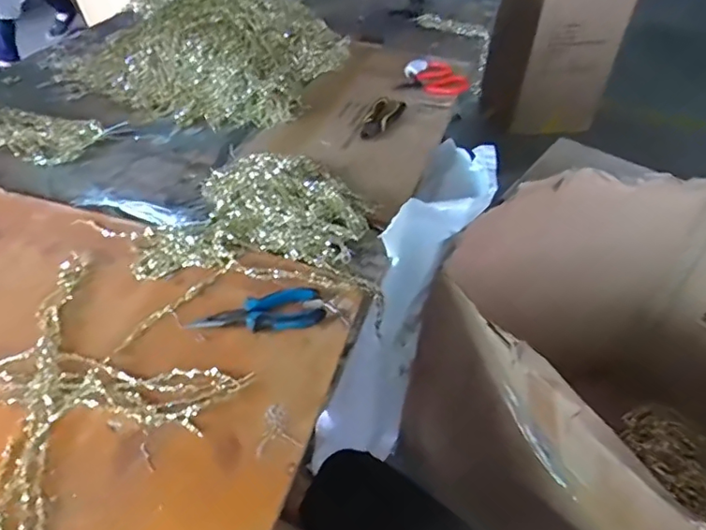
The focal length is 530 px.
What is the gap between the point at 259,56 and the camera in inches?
37.92

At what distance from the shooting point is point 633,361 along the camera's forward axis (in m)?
1.125

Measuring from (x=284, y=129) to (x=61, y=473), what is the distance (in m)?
0.649

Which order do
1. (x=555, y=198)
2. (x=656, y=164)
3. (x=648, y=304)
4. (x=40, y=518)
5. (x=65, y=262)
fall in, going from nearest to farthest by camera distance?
(x=40, y=518)
(x=65, y=262)
(x=555, y=198)
(x=648, y=304)
(x=656, y=164)

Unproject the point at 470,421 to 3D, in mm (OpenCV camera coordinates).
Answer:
(198, 264, 901)

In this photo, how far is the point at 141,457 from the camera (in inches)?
19.59

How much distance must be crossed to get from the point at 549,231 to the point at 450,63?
56.2 cm

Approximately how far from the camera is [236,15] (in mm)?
992

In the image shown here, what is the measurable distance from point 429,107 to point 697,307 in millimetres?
635

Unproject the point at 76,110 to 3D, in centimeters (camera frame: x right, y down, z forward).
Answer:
(-51.2, -28.7, 98.9)

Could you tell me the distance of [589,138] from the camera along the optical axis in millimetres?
2283

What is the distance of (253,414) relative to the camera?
52.9cm

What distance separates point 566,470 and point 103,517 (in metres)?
0.481

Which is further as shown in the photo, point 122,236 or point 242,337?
point 122,236

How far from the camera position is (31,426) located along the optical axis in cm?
50.9

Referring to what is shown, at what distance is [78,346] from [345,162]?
489mm

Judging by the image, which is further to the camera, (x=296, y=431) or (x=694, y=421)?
(x=694, y=421)

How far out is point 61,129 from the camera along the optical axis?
881 mm

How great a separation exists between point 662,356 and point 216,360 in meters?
0.930

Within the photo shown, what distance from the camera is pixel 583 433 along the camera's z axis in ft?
1.863

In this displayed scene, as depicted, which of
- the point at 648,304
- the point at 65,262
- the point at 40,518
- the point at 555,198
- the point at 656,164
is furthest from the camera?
the point at 656,164

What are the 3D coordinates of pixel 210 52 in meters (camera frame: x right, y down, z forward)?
(-0.245, -0.364, 0.916)
